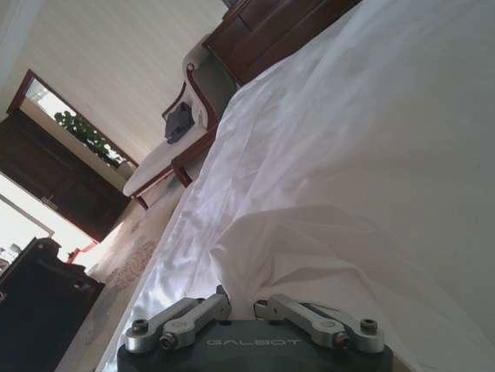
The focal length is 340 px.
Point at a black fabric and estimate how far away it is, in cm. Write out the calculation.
Position in the image: (179, 122)
Edges: (165, 135), (190, 110)
Apparent span = sqrt((190 - 165)^2 + (135 - 110)^2) = 35 px
Actual span ≈ 37.9 cm
Depth = focal length * actual span / apparent span = 340 * 37.9 / 35 = 368.2 cm
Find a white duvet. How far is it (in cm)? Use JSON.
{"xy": [349, 191], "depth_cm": 34.9}
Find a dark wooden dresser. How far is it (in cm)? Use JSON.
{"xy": [259, 32], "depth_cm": 275.3}
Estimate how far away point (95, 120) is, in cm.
440.0
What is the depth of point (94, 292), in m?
3.375
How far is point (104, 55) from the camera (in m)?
3.758
